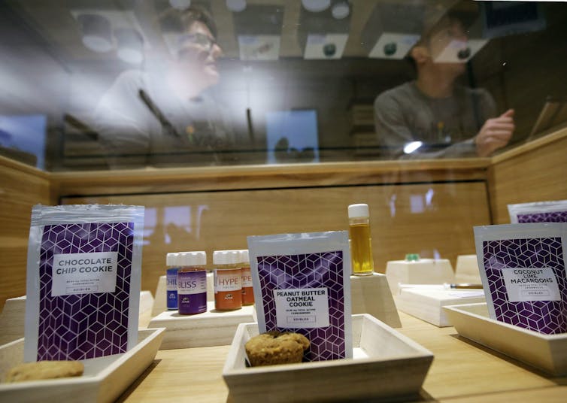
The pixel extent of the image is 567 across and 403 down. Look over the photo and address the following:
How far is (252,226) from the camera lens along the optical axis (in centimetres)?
97

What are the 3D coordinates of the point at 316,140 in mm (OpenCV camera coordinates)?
(313, -574, 2732)

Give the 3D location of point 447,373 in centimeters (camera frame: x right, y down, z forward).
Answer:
(23, 24, 42)

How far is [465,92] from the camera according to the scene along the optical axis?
159 cm

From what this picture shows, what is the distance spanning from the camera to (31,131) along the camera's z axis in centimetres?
130

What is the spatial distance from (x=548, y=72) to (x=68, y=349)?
4.73 ft

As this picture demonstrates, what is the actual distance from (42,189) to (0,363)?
1.84 ft

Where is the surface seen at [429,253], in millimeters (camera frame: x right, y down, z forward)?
(513, 181, 1028)

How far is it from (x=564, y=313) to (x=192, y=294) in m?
0.67

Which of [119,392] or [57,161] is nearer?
[119,392]

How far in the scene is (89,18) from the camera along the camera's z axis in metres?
1.66

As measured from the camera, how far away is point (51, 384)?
0.31 meters

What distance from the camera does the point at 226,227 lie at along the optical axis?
965mm

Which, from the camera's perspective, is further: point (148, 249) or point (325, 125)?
point (325, 125)

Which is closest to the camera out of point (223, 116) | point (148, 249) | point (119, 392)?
point (119, 392)

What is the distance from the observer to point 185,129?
2.25 metres

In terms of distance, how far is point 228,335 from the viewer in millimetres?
600

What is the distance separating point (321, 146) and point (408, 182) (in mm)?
1762

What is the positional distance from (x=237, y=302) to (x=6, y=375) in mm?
387

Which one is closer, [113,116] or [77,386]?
[77,386]

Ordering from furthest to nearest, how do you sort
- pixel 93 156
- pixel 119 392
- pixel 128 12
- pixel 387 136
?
pixel 93 156 > pixel 387 136 > pixel 128 12 > pixel 119 392

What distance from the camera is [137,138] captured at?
1876 mm

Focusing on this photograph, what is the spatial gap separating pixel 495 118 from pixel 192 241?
126cm
